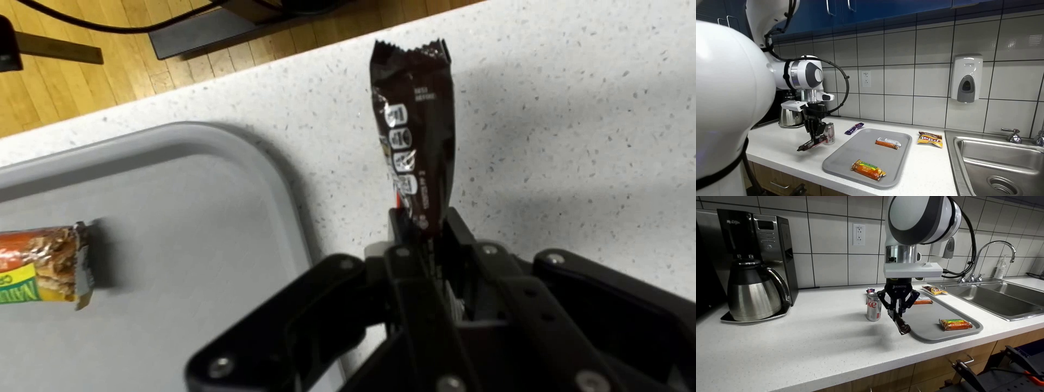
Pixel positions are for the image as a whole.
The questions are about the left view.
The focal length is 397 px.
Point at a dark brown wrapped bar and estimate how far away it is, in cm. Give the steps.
Position in the image: (415, 124)
Edges: (409, 50), (423, 252)
Size in pixels = √((423 - 409)² + (252 - 50)²) = 202 px
Physical size ≈ 7.2 cm
Depth = focal length × physical size / size in pixels = 397 × 7.2 / 202 = 14.2 cm
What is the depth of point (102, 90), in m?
1.110
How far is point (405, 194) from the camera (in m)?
0.141
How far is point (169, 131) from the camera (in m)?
0.215
